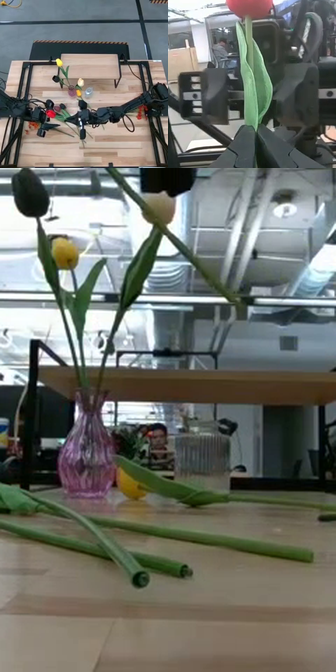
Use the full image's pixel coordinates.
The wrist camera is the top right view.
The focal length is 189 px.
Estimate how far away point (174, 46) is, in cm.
415.5
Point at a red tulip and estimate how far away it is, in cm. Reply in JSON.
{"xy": [249, 4], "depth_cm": 11.8}
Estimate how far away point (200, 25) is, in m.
4.110
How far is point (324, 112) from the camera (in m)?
0.189
